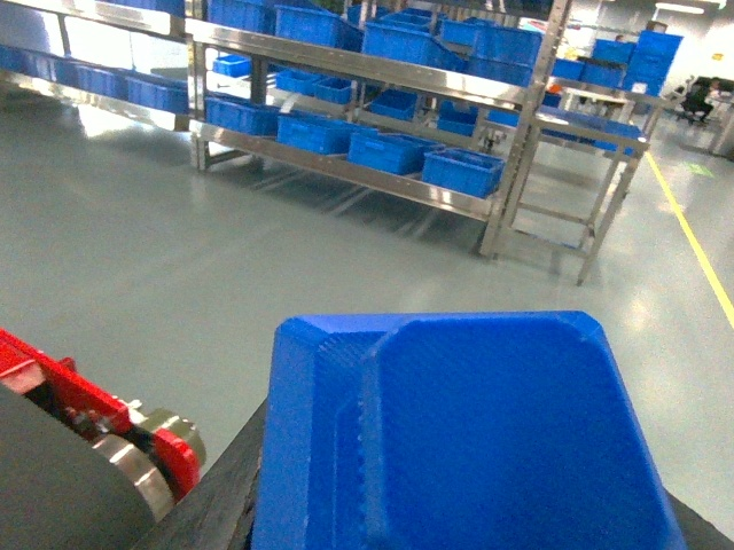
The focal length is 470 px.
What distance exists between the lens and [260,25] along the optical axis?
2.423 meters

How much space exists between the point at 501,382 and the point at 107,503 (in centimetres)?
40.5

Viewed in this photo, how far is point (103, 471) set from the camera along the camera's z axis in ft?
1.231

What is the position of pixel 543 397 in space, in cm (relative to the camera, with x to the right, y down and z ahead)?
(2.2, 1.5, 6.1)

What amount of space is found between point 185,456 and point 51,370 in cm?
14.9

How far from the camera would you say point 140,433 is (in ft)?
1.196

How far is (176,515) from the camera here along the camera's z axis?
0.227 feet

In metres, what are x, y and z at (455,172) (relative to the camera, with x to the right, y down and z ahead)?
(0.391, -0.575, 2.345)

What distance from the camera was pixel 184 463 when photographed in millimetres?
385

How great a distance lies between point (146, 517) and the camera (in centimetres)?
38.2

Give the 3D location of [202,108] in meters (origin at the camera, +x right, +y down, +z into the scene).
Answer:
(-1.092, -1.110, 2.881)

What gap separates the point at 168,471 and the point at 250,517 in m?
0.362

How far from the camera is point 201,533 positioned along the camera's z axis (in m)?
0.063

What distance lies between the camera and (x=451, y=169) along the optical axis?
92.47 inches

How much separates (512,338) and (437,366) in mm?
11

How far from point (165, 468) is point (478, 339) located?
0.386 metres

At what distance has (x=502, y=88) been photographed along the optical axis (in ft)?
6.821

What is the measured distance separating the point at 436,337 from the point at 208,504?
0.042m
